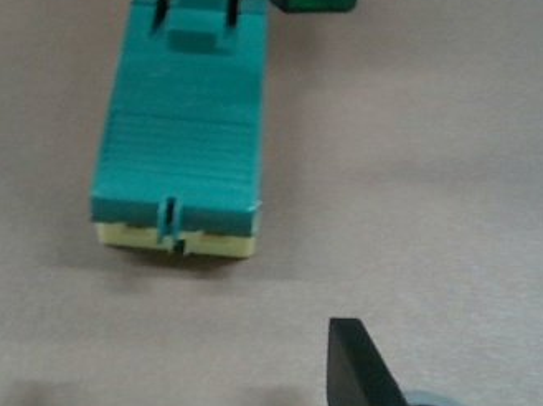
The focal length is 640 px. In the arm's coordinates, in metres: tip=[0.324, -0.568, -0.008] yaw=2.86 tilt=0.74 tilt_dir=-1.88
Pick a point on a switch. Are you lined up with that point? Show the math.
Switch: at (185, 132)
Going straight down, the gripper lands at: (148, 356)
Offset right in the picture ≈ 0.011 m
Offset up in the picture ≈ 0.049 m
Picture right, in the arm's axes = (cos(yaw), sin(yaw)) = (cos(2.86), sin(2.86)) = (-0.961, 0.278)
Picture up, in the arm's axes = (-sin(yaw), cos(yaw)) = (-0.278, -0.961)
Move = offset right × picture right + offset up × picture up = 0.011 × (-0.961, 0.278) + 0.049 × (-0.278, -0.961) = (-0.024, -0.044) m
Goal = tip + move = (0.324, -0.568) + (-0.024, -0.044) = (0.300, -0.612) m
Length of the move = √((-0.024)² + (-0.044)²) = 0.050 m
Lined up (within 0.02 m)? 0.050 ≥ 0.02, so no
